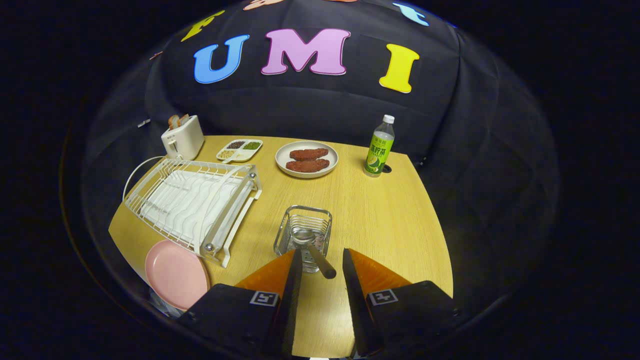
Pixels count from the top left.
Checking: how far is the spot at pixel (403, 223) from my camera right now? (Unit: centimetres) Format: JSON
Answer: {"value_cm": 35.5}
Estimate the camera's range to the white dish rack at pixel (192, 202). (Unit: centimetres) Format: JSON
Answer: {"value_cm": 32.3}
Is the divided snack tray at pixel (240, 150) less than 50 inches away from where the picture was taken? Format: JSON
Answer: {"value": true}
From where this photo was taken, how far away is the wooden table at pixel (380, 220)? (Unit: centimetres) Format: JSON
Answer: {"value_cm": 36.2}
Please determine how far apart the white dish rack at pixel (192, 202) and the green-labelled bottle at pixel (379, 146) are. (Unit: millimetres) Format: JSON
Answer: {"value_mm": 532}
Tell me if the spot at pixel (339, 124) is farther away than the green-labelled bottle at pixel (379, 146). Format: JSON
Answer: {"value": true}
